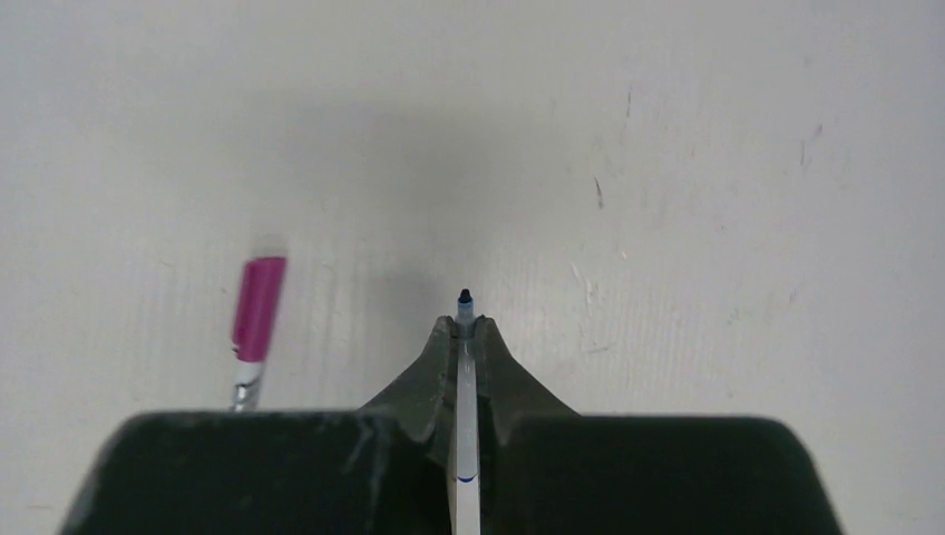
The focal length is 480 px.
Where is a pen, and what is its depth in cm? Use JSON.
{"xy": [264, 270], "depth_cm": 19.4}
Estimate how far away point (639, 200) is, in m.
0.227
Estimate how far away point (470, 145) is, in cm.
21.5
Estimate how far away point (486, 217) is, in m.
0.217
